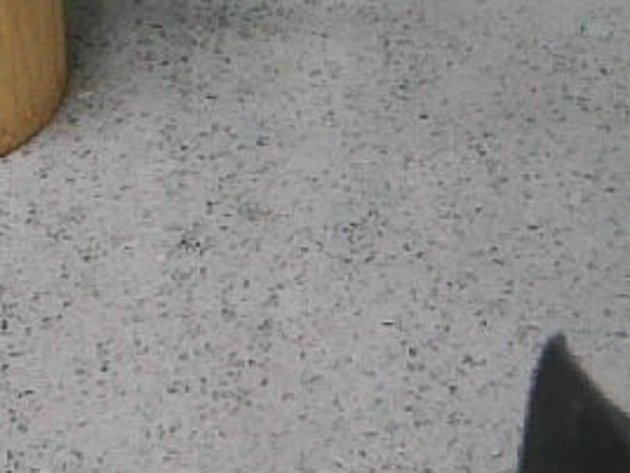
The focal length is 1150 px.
When the surface at <273, 281> and the surface at <118, 34> are compared by distance to the camera, the closer is the surface at <273, 281>.
Relative to the camera, the surface at <66, 163> sits at a depth of 14.2 inches.
The range from the camera to the surface at <598, 354> is 13.4 inches.
